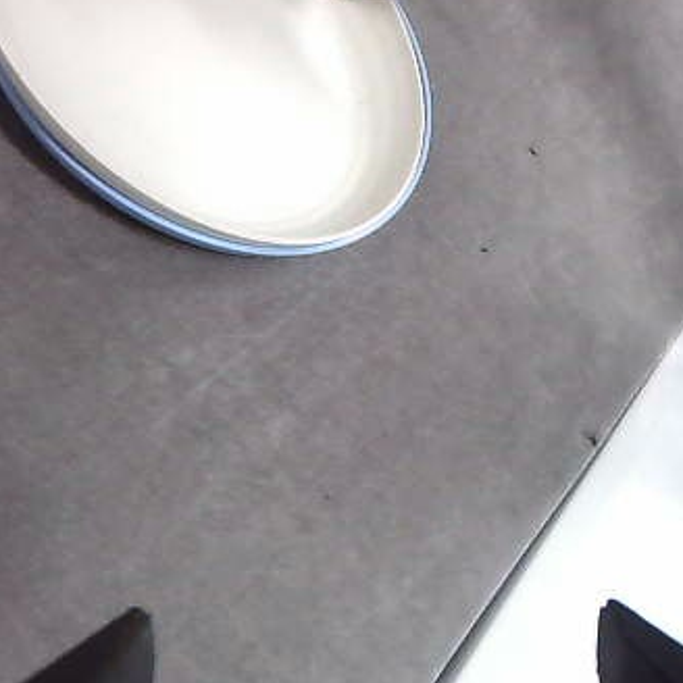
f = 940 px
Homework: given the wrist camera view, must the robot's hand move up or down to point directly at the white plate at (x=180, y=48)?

up

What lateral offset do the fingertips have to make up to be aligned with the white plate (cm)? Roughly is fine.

left: 8

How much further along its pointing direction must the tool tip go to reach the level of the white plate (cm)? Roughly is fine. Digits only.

32

